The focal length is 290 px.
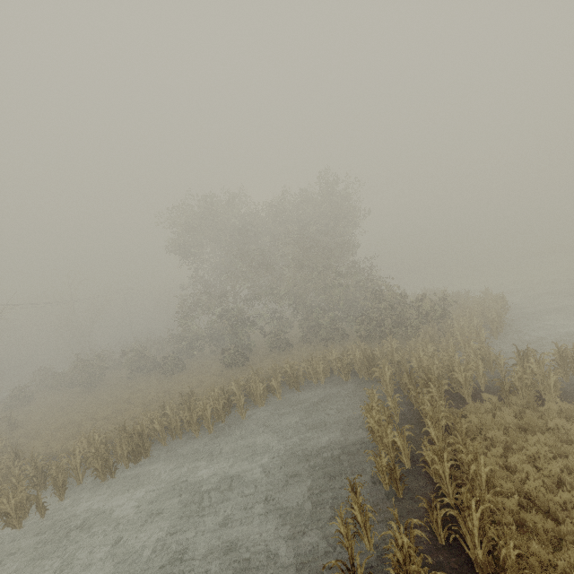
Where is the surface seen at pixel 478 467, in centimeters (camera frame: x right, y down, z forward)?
(485, 458, 727)

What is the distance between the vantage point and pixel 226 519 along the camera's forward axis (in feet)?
30.6

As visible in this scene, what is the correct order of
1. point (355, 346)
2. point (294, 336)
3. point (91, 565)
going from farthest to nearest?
1. point (294, 336)
2. point (355, 346)
3. point (91, 565)

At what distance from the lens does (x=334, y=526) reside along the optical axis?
812 cm

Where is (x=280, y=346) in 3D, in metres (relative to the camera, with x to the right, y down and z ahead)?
(-0.68, 6.00, 28.88)

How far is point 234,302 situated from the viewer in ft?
104

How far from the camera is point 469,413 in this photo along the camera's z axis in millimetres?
11164

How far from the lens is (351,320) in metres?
26.5

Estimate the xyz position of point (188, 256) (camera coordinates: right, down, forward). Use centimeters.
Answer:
(-993, -304, 2902)

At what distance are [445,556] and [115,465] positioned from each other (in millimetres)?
14737

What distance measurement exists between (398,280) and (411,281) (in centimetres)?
883

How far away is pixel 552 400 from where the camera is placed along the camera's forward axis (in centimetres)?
1056

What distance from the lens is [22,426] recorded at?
22.8 m

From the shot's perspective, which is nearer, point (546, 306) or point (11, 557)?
point (11, 557)

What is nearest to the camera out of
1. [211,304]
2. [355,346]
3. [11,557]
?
[11,557]

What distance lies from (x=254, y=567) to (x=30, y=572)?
7635 mm

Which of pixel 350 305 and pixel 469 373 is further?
pixel 350 305

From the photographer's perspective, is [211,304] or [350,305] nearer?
[350,305]

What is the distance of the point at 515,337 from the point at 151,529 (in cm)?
2191
